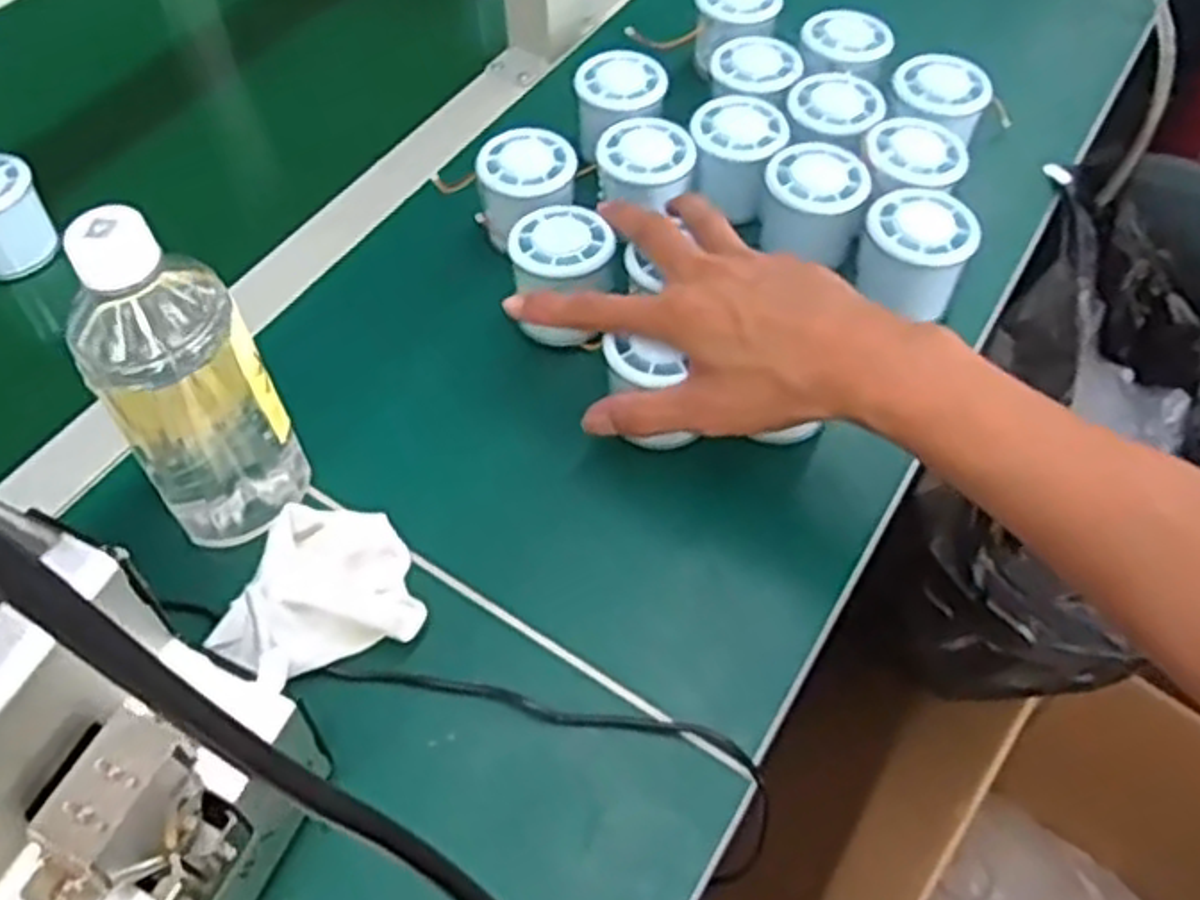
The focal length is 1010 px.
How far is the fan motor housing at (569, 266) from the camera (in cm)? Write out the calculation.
Opposite edges: (562, 205), (562, 348)
Physical span ≈ 8.0 cm
Apparent span = 348 - 205 = 143 px
Distance = focal length · physical span / apparent span = 1010 · 8.0 / 143 = 56.5 cm
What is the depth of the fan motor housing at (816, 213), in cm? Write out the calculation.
Opposite edges: (829, 143), (797, 257)
Physical span ≈ 6.8 cm
Apparent span = √((829 - 797)² + (257 - 143)²) = 118 px
Distance = focal length · physical span / apparent span = 1010 · 6.8 / 118 = 58.2 cm
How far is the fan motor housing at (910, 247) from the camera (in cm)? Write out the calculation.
Opposite edges: (943, 191), (885, 307)
Physical span ≈ 7.1 cm
Apparent span = √((943 - 885)² + (307 - 191)²) = 130 px
Distance = focal length · physical span / apparent span = 1010 · 7.1 / 130 = 55.2 cm
